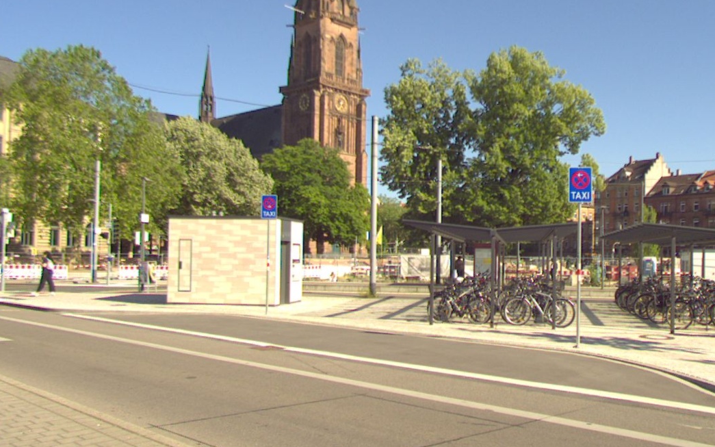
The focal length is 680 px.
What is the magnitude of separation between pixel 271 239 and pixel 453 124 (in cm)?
4695

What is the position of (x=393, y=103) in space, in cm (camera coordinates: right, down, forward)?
(336, -1052, 6163)

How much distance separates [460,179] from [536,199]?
8.83 meters

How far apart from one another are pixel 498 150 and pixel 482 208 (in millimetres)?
5446

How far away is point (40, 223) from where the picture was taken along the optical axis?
73.6m

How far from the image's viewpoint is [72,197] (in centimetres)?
6335

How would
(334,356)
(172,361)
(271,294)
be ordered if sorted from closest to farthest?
(172,361) < (334,356) < (271,294)

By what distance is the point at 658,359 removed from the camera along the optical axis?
1055 cm

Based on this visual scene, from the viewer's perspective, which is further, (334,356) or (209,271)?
(209,271)

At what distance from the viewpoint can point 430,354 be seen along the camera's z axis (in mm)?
11617

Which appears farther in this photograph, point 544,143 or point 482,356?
point 544,143

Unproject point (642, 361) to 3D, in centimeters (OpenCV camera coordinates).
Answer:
(439, 207, 1002)

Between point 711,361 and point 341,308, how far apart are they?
1451 centimetres

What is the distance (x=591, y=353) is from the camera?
36.1 ft

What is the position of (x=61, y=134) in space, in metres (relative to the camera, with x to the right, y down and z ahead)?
(-25.77, -7.61, 64.52)

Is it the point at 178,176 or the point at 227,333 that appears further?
the point at 178,176

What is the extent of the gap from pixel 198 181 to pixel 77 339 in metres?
59.9

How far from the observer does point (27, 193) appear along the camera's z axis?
213 feet

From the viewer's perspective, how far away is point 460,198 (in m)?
58.7

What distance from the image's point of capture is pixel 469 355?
11.2 m

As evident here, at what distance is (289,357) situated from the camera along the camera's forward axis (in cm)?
1144

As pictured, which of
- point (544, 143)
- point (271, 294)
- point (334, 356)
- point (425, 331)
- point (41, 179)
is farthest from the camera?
point (41, 179)

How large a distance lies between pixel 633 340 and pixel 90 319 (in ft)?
45.8
